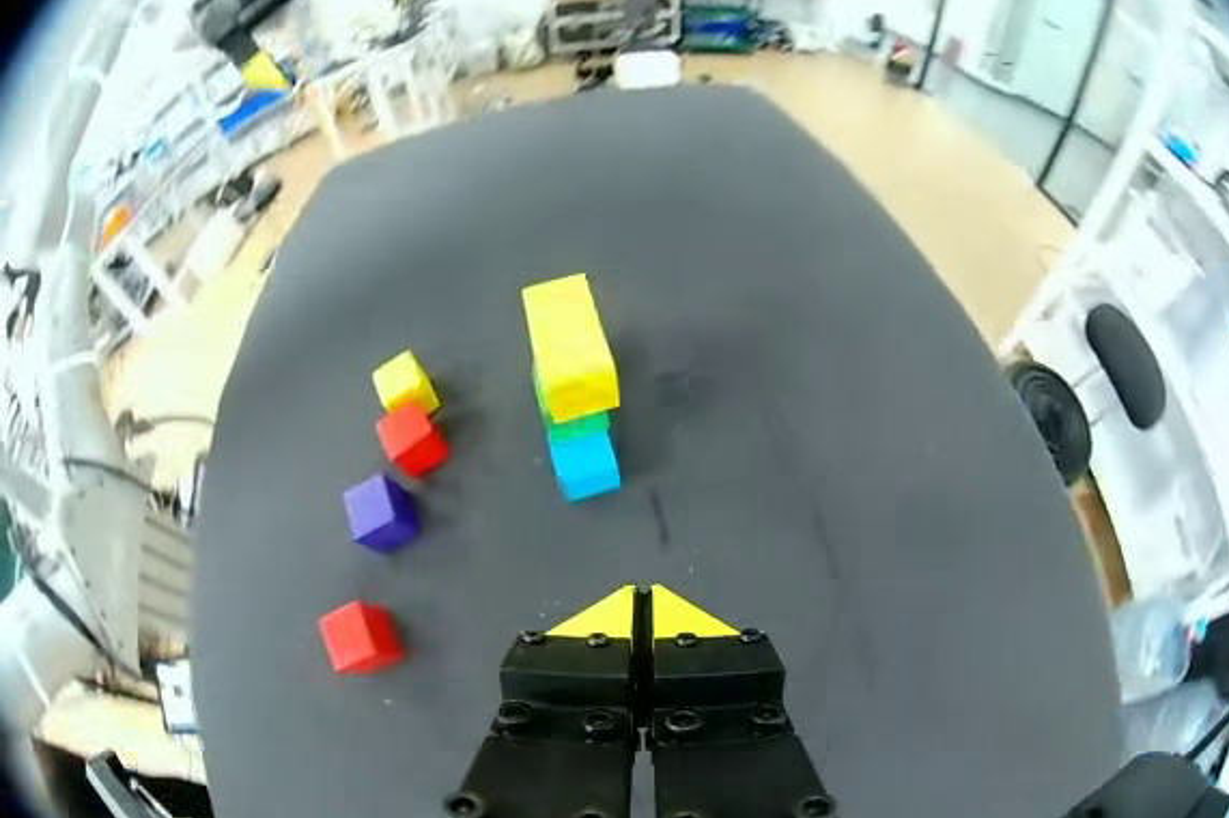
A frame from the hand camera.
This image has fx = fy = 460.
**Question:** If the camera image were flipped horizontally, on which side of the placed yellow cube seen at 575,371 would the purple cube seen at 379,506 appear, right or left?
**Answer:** right

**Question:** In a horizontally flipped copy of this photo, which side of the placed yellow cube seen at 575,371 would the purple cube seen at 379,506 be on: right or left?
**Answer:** right

